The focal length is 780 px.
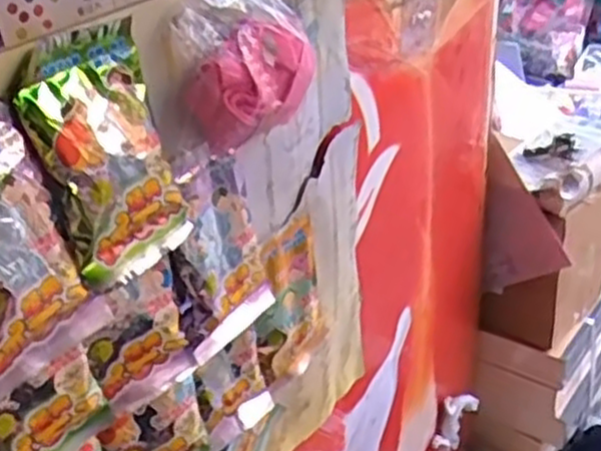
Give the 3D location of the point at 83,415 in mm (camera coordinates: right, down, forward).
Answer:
(-105, 92, 373)

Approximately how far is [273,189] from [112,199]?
147mm

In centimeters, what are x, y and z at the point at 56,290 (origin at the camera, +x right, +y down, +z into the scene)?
(-10.4, 2.8, 32.9)

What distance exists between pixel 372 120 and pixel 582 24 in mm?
1756

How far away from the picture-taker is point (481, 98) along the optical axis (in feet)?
2.320

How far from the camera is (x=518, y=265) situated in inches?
32.23

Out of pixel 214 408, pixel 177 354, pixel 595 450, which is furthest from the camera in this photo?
pixel 595 450

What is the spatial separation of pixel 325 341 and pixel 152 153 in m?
0.254

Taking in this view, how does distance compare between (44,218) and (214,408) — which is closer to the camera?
(44,218)

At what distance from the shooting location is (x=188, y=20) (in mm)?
370

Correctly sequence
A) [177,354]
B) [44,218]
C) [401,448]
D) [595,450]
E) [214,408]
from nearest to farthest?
[44,218]
[177,354]
[214,408]
[401,448]
[595,450]

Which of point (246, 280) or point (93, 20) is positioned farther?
point (246, 280)

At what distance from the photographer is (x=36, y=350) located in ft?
1.103

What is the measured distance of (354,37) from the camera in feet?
1.692

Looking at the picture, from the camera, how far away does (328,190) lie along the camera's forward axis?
0.516m

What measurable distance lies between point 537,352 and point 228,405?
0.496 meters

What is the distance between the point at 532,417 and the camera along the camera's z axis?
0.900 m

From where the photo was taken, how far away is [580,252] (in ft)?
2.821

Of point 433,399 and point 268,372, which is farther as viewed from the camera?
point 433,399

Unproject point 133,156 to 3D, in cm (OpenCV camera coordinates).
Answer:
(-7.6, -3.1, 35.1)

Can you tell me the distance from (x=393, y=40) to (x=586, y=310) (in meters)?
0.490

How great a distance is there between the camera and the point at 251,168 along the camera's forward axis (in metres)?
0.448

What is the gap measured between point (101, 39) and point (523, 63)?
1897 mm
